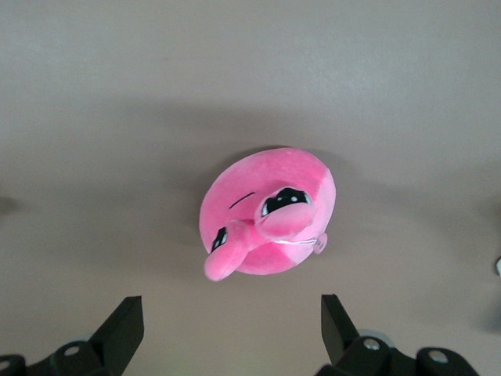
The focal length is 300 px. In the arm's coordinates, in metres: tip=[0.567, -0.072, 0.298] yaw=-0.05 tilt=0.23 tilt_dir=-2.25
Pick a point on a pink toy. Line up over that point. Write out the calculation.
Pink toy: at (267, 209)
Where the gripper would land: (258, 209)
Gap right in the picture ≈ 0.008 m
Gap up in the picture ≈ 0.001 m
Picture right, in the arm's axes = (cos(yaw), sin(yaw)) = (cos(-0.05), sin(-0.05)) = (0.999, -0.050)
Picture up, in the arm's axes = (-sin(yaw), cos(yaw)) = (0.050, 0.999)
Move = gap right · picture right + gap up · picture up = 0.008 · (0.999, -0.050) + 0.001 · (0.050, 0.999) = (0.008, 0.001) m
Goal = tip + move = (0.567, -0.072) + (0.008, 0.001) = (0.575, -0.071) m
Length of the move = √(0.008² + 0.001²) = 0.008 m
Lined up before the move (within 0.02 m)? 0.008 < 0.02, so yes
